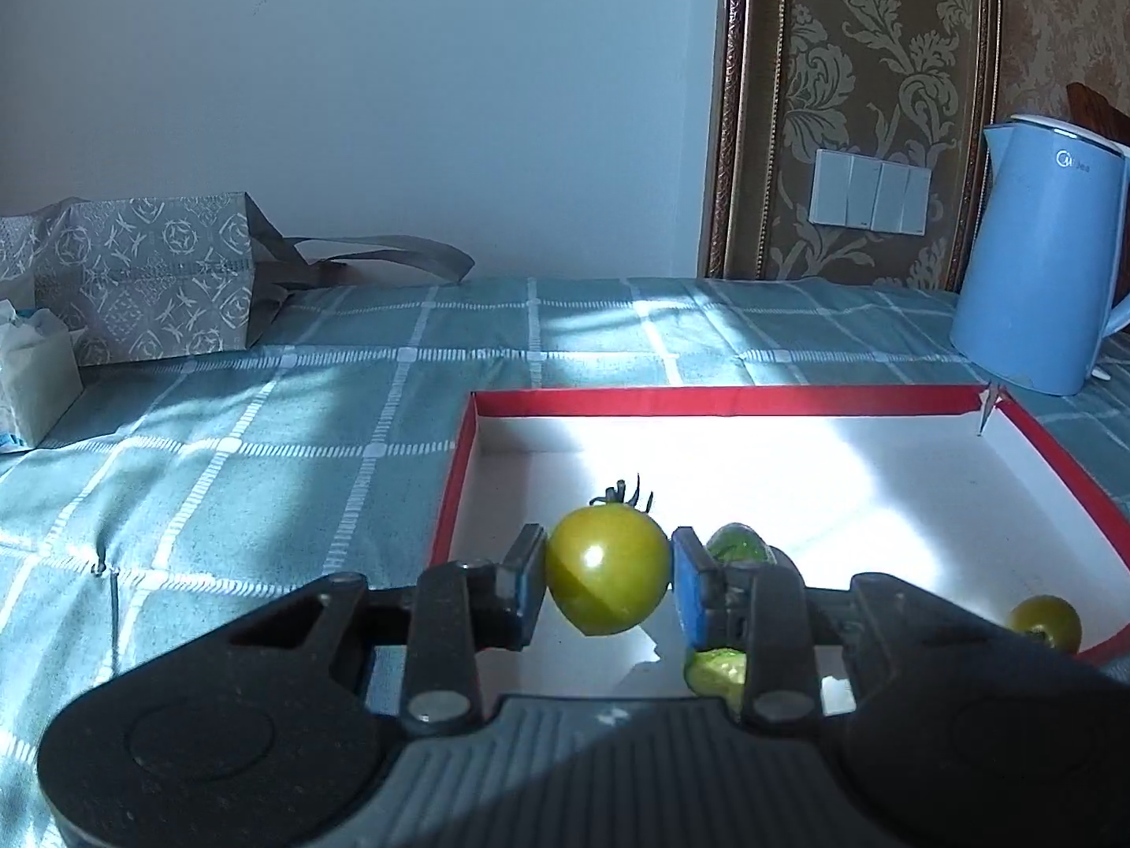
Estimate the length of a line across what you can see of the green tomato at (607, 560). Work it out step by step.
Actual size ≈ 3.2 cm
Endpoints: (607, 503), (607, 634)
Size in pixels = 634 - 503 = 131 px
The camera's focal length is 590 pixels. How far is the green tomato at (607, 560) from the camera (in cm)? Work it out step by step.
Distance from the camera = focal length × actual size / size in pixels = 590 × 3.2 / 131 = 14.4 cm
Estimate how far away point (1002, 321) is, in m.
0.423
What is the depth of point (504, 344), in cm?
42.0
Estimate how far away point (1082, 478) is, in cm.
23.7
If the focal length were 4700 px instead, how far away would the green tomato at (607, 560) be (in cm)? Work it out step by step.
Distance from the camera = focal length × actual size / size in pixels = 4700 × 3.2 / 131 = 114.8 cm
